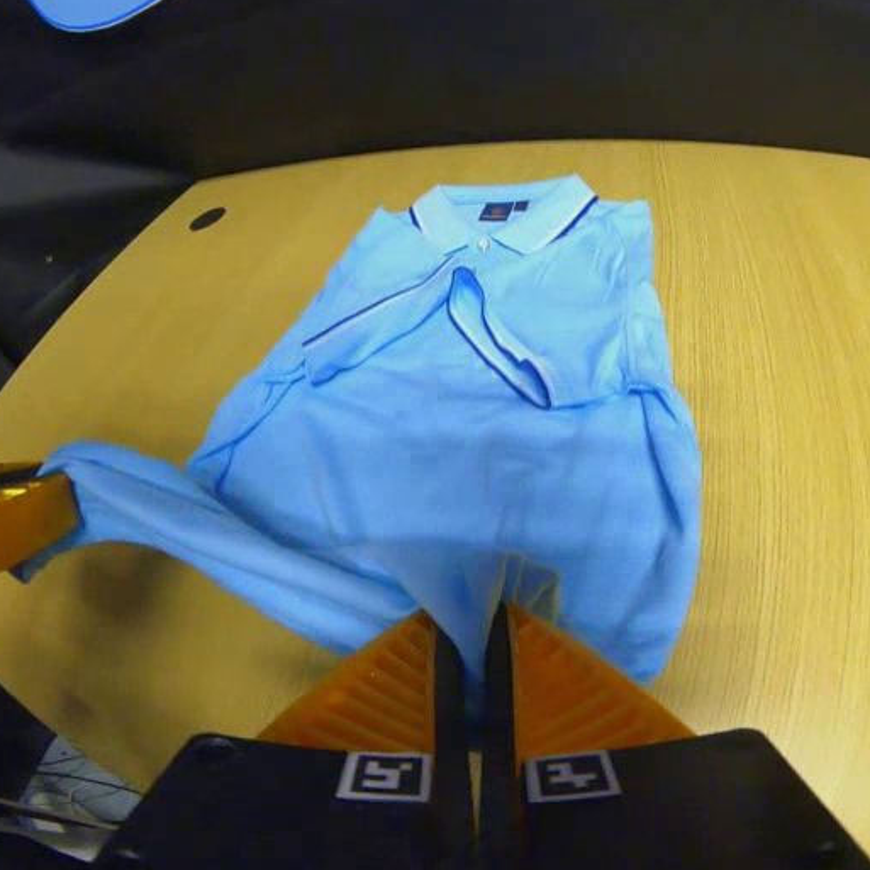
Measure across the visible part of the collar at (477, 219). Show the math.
Actual span ≈ 15.5 cm
Edge pixels: (415, 224), (584, 211)
Apparent span = √((584 - 415)² + (224 - 211)²) = 169 px
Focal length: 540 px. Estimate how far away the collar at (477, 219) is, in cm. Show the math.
Distance from the camera = focal length × actual span / apparent span = 540 × 15.5 / 169 = 49.5 cm
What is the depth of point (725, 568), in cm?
22.4
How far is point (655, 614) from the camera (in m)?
0.214
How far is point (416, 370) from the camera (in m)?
0.361
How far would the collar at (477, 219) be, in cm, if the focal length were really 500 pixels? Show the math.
Distance from the camera = focal length × actual span / apparent span = 500 × 15.5 / 169 = 45.9 cm
